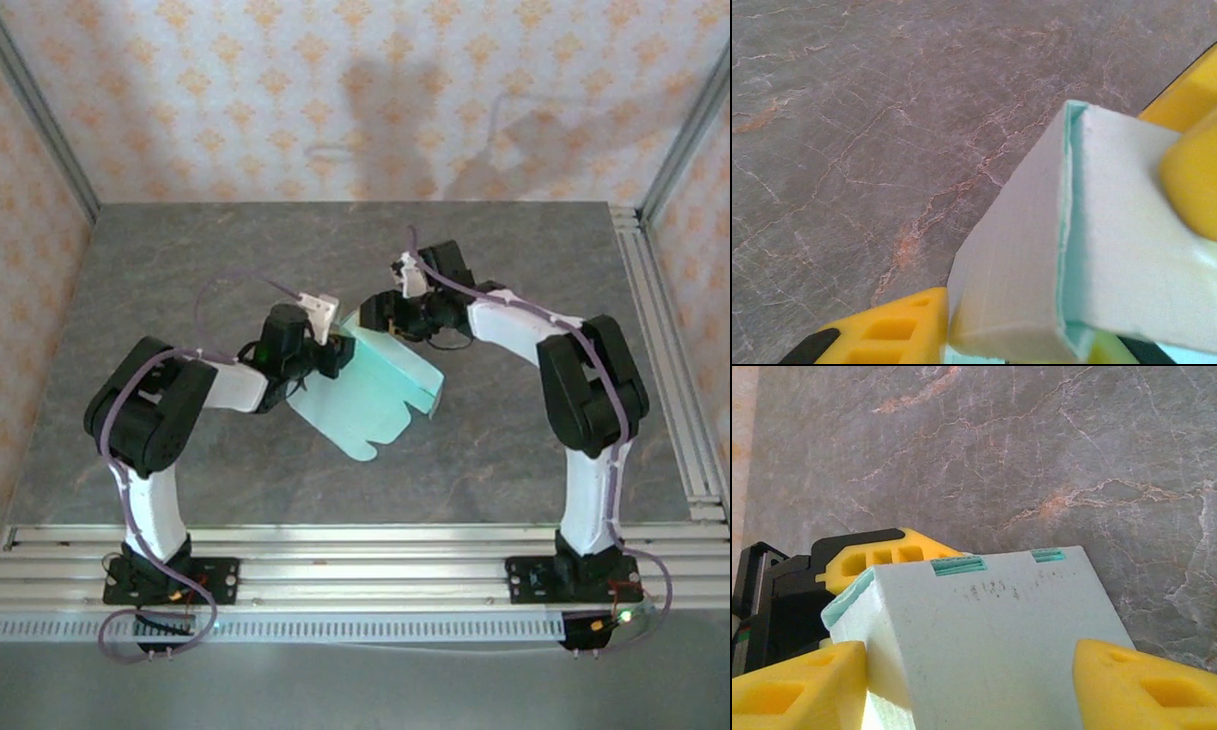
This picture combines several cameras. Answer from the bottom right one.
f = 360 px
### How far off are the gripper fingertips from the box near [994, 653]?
0.006 metres

